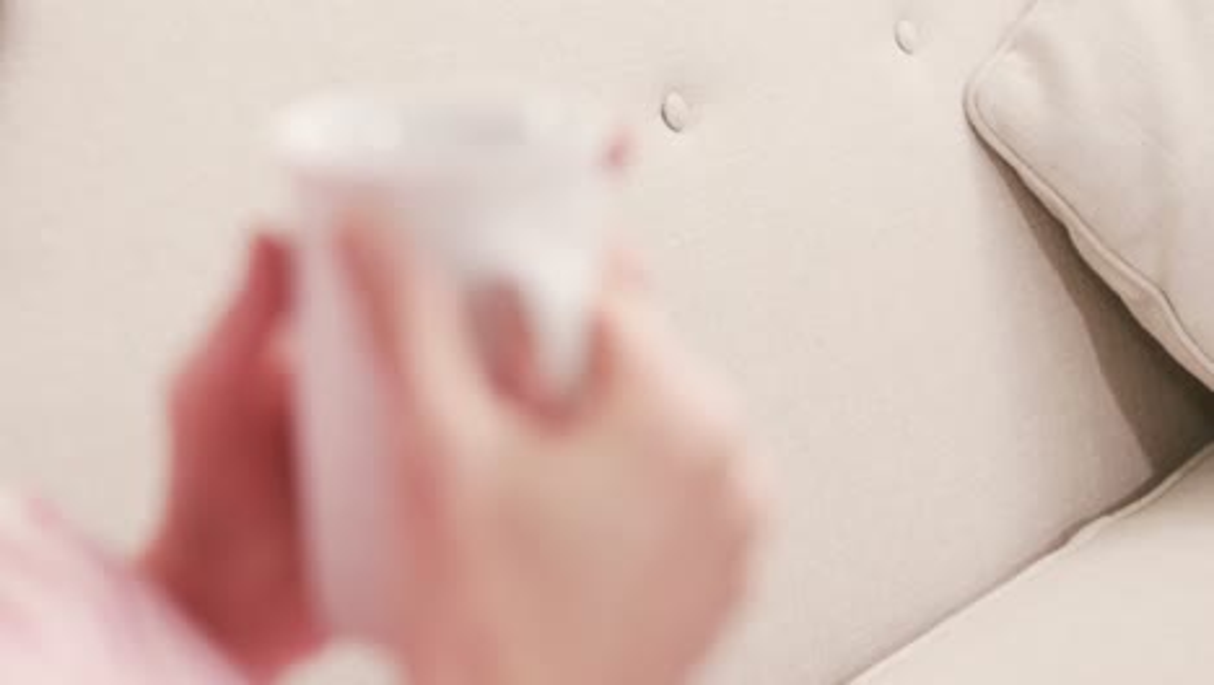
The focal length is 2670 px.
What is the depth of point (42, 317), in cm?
90.5
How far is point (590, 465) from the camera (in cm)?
60.8
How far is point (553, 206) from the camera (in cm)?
61.0
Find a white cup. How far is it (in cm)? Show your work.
Location: (473, 232)
Edge pixels: (322, 611), (494, 102)
Apparent size = sqrt((494 - 322)^2 + (611 - 102)^2) = 537 px
Actual size: about 12.5 cm
Depth = focal length * actual size / apparent size = 2670 * 12.5 / 537 = 62.2 cm
